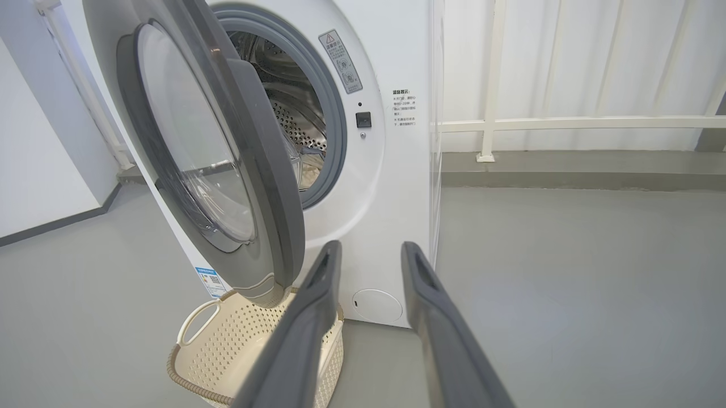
the depth at the surface at (269, 154) in centimeters? Number only. 21.0
Figure out whether the surface at (456, 91) or the surface at (214, 45) is nearer the camera. surface at (214, 45)
Is the surface at (532, 248) farther from the camera than the surface at (558, 326), or is it the other way around? surface at (532, 248)
What is the depth value of the surface at (75, 293) in centimeters? Number only. 82.1
what is distance of the surface at (105, 352) to the camera
[centimeters] Number only. 62.4
